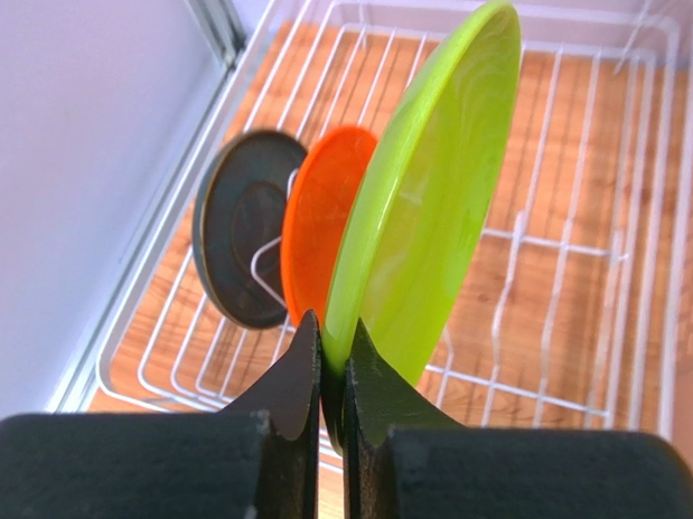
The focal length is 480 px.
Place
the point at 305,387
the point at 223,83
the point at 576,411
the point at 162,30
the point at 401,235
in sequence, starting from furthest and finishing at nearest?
1. the point at 223,83
2. the point at 162,30
3. the point at 576,411
4. the point at 401,235
5. the point at 305,387

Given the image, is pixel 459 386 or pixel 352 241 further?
pixel 459 386

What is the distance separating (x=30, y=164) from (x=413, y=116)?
0.379 metres

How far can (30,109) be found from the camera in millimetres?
367

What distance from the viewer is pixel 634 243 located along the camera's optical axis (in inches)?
14.38

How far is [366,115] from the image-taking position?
454 mm

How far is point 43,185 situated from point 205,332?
18.0 centimetres

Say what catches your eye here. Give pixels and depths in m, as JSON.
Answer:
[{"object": "black plate", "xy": [241, 227], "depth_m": 0.324}, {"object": "orange plate", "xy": [325, 222], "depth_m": 0.298}, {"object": "lime green plate", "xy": [425, 194], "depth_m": 0.181}]

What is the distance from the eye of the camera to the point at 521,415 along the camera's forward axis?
32.9 centimetres

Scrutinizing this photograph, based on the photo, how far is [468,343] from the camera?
0.355m

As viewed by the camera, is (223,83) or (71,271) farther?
(223,83)

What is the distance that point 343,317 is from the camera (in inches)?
4.26

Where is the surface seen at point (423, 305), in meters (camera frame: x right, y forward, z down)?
(0.033, 0.208, 0.020)

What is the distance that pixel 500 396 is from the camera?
1.105 feet

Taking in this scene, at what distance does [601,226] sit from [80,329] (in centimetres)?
46.9

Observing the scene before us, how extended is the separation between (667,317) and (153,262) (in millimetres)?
417

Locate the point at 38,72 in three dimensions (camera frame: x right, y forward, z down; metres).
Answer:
(-0.237, 0.366, -0.144)

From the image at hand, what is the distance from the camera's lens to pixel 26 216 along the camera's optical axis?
1.253ft
